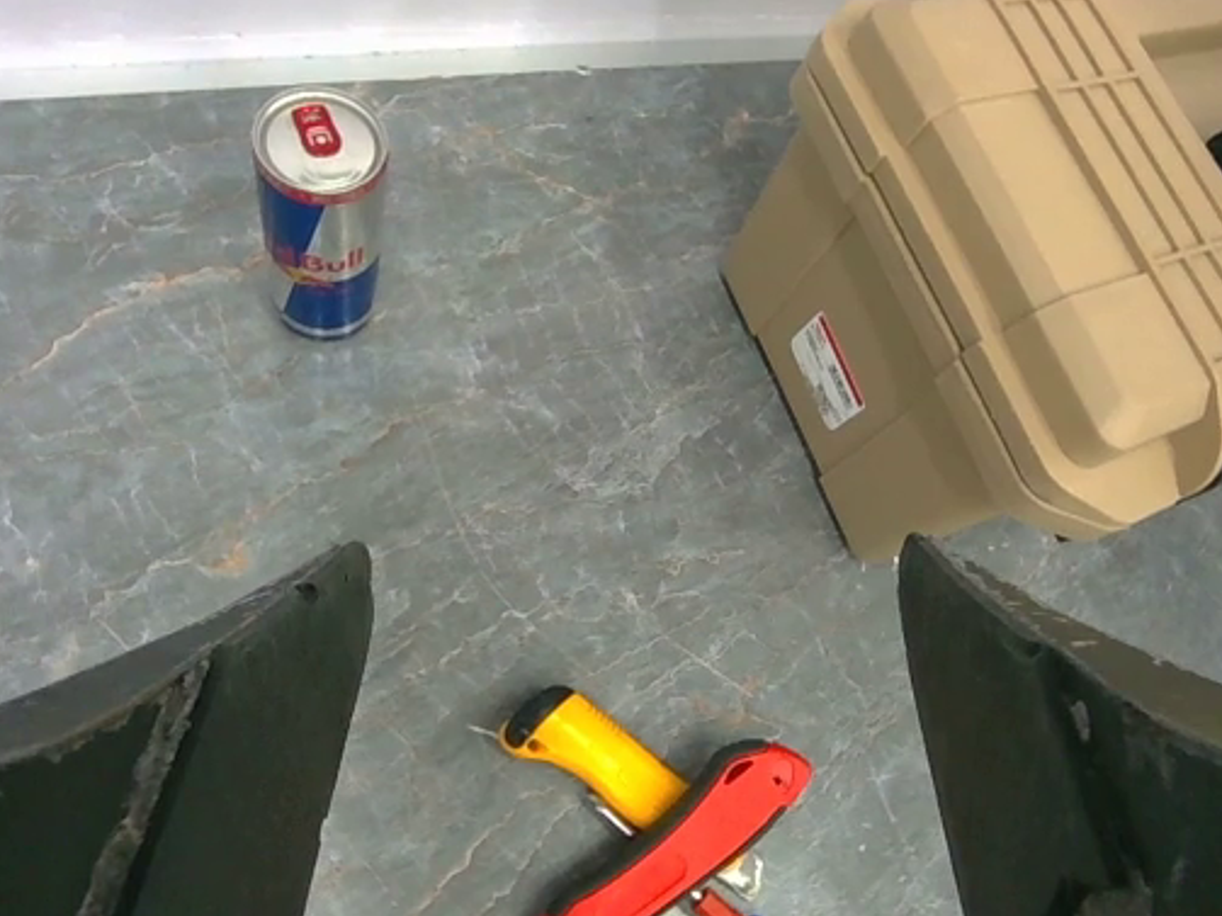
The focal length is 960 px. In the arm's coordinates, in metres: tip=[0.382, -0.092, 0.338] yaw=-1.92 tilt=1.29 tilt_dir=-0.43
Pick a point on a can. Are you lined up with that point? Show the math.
Can: at (321, 146)
Where the gripper would land if it went straight down: (450, 760)
Error right in the picture ≈ -0.081 m
Error up in the picture ≈ 0.217 m
Picture right, in the arm's axes = (cos(yaw), sin(yaw)) = (cos(-1.92), sin(-1.92)) = (-0.342, -0.940)
Picture up, in the arm's axes = (-sin(yaw), cos(yaw)) = (0.940, -0.342)
Move = error right × picture right + error up × picture up = -0.081 × (-0.342, -0.940) + 0.217 × (0.940, -0.342) = (0.232, 0.002) m
New position = tip + move = (0.382, -0.092) + (0.232, 0.002) = (0.614, -0.090) m
Distance to move = √(0.232² + 0.002²) = 0.232 m
Lined up (within 0.02 m)? 0.232 ≥ 0.02, so no
